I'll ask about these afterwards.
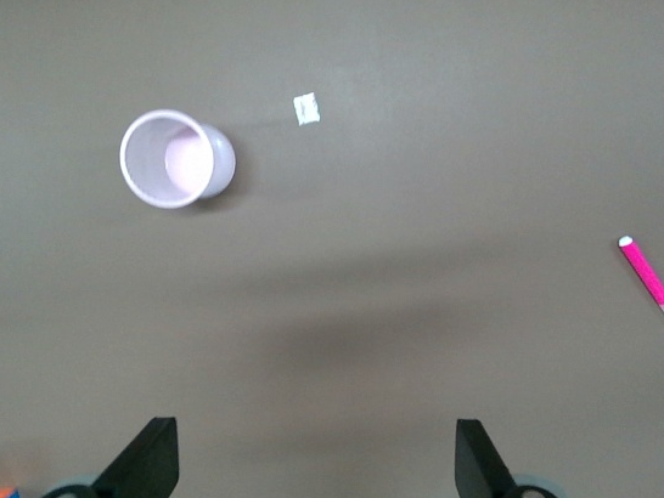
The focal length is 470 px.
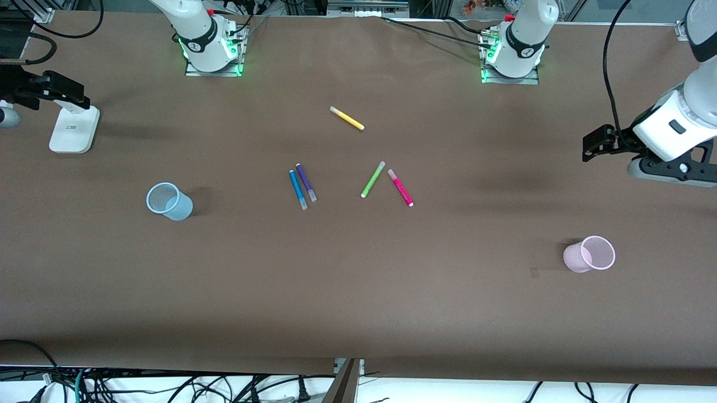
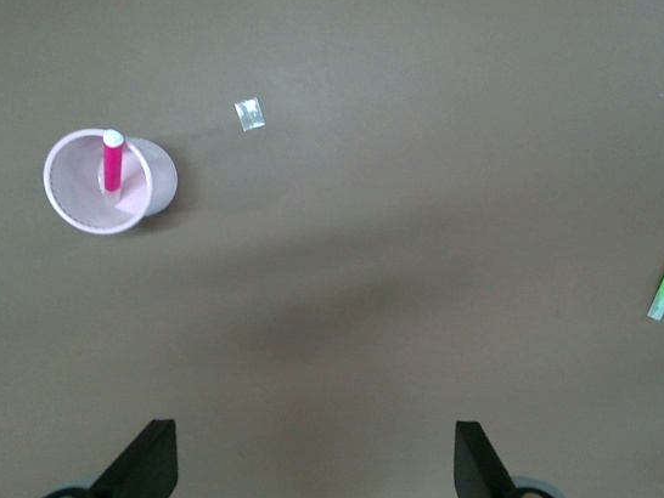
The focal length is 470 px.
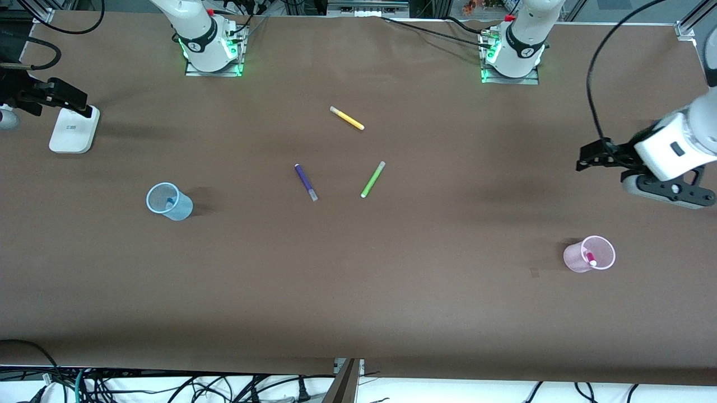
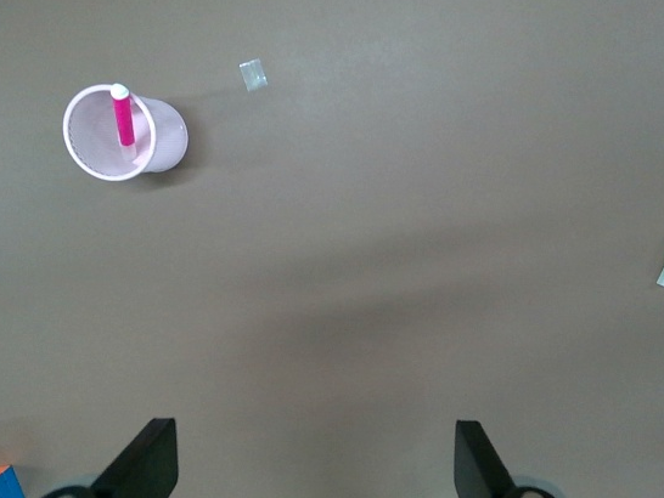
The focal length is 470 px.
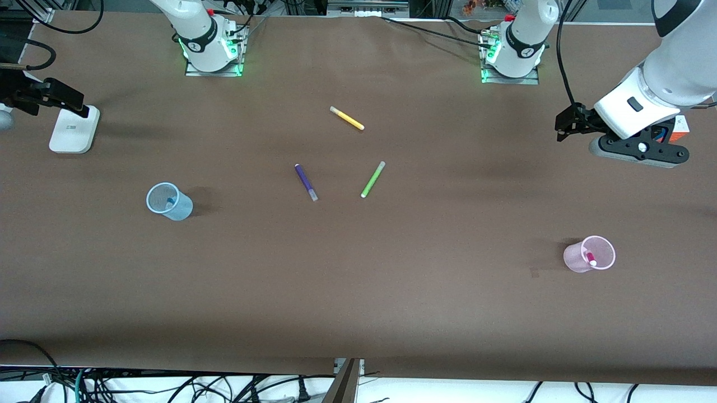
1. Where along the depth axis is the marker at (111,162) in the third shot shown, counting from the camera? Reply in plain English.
The marker at (111,162) in the third shot shown appears at a camera distance of 417 millimetres.
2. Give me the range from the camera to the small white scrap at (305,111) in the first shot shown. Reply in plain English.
The camera is separated from the small white scrap at (305,111) in the first shot shown by 536 millimetres.
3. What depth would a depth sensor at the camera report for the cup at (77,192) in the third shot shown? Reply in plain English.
The cup at (77,192) in the third shot shown lies at roughly 452 millimetres from the camera.
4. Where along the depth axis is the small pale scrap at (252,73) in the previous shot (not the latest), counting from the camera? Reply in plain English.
From where the picture was taken, the small pale scrap at (252,73) in the previous shot (not the latest) is about 532 millimetres away.
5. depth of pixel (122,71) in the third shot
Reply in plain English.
Pixel (122,71) in the third shot lies at roughly 485 millimetres from the camera.
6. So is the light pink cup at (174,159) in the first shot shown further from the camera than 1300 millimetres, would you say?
No
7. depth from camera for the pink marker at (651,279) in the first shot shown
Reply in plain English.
The distance between the lens and the pink marker at (651,279) in the first shot shown is 540 millimetres.
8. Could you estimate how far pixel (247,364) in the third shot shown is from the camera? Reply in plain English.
Pixel (247,364) in the third shot shown has a depth from the camera of 555 millimetres.
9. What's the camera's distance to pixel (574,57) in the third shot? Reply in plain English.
Along the camera's viewing axis, pixel (574,57) in the third shot is 510 millimetres out.
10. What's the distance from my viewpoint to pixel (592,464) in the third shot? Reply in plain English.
Seen from the camera, pixel (592,464) in the third shot lies at a depth of 614 millimetres.
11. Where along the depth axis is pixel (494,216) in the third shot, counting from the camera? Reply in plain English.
The camera depth at pixel (494,216) in the third shot is 539 millimetres.
